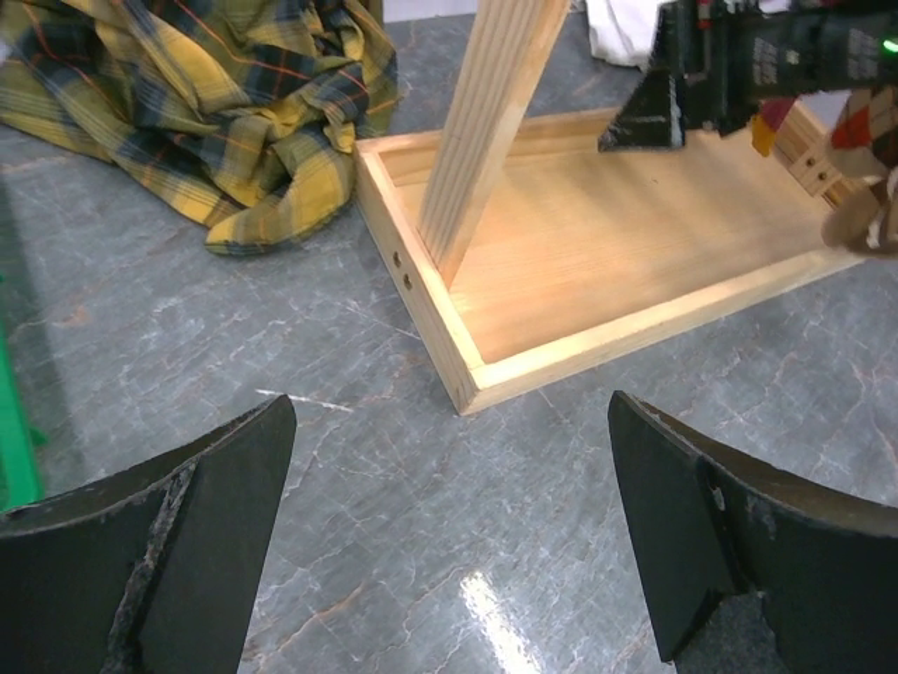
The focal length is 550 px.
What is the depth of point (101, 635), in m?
0.069
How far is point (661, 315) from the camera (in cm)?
43.9
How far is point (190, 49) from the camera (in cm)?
38.6
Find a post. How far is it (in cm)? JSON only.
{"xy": [484, 127], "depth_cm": 30.3}
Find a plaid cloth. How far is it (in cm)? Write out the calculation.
Location: (211, 113)
Edge pixels: (10, 127), (387, 127)
Size in the image = 387 - 10 = 377 px
Physical size ≈ 29.7 cm
Depth = focal length * physical size / size in the image = 550 * 29.7 / 377 = 43.3 cm
